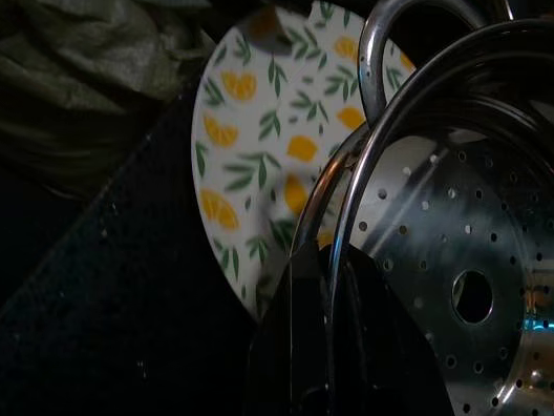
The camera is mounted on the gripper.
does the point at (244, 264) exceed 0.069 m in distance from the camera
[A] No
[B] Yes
B
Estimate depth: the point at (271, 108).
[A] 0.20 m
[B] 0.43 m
A
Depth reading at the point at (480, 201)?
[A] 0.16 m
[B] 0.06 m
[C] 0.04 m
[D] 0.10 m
A
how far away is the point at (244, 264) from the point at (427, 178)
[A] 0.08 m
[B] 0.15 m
A
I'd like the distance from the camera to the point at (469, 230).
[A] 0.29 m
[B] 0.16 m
B
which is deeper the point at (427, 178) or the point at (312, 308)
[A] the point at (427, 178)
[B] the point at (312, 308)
A
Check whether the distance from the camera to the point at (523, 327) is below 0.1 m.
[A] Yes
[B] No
B
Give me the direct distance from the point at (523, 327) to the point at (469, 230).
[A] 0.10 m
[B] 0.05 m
B
